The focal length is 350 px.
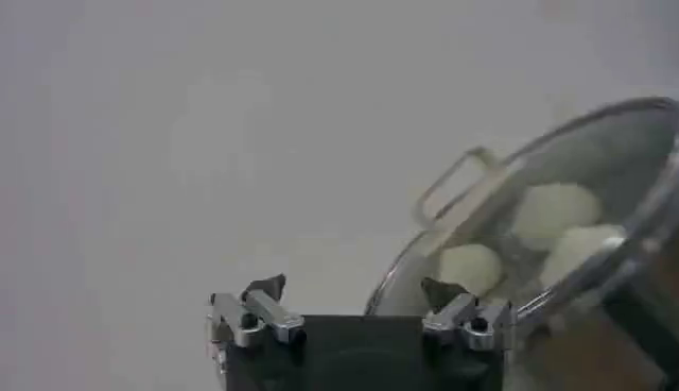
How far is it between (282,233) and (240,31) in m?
0.350

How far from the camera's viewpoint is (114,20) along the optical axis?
571 mm

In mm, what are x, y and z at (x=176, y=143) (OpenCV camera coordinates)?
(-270, -87, 587)

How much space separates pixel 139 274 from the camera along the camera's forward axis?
591mm

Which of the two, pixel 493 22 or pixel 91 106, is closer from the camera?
pixel 91 106

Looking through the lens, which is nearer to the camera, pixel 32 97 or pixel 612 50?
pixel 32 97

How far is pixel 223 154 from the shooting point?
1.952 ft

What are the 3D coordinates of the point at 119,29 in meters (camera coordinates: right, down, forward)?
(-0.359, -0.274, 0.572)

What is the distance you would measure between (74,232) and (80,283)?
86 millimetres

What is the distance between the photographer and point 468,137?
632 millimetres

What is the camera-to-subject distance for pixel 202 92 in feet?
1.927

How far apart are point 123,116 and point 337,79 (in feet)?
1.194

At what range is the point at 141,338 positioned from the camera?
23.39 inches

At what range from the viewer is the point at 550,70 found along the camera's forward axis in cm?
63.3

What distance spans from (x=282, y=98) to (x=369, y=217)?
25.6cm

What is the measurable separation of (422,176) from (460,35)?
262 millimetres

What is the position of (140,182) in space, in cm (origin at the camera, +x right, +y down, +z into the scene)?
(-33.0, -2.3, 58.5)

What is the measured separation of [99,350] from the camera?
0.586 metres

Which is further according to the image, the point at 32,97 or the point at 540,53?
the point at 540,53

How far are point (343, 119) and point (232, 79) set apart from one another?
0.651ft

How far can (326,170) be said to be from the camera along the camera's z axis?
2.009ft
